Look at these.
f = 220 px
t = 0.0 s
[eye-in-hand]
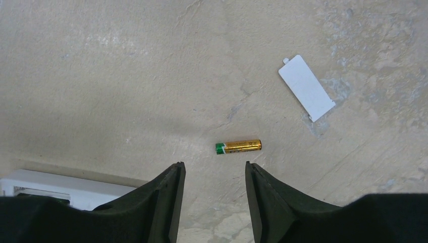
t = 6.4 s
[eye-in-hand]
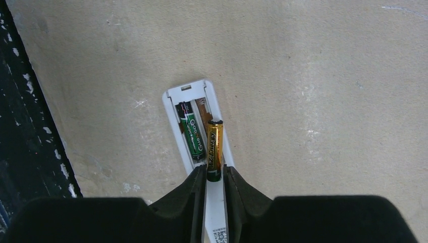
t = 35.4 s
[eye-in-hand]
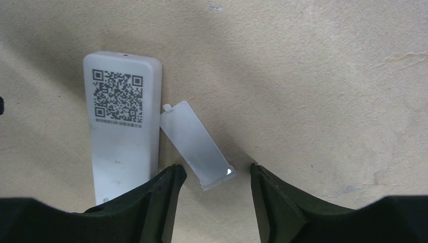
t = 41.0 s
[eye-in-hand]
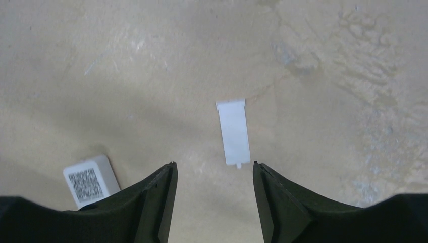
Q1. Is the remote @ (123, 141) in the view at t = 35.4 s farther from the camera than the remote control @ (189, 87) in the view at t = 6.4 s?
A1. nope

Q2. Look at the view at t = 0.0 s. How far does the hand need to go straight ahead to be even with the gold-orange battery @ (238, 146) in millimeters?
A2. 42

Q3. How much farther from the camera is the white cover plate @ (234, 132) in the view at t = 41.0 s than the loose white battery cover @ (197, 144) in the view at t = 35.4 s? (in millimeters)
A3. 62

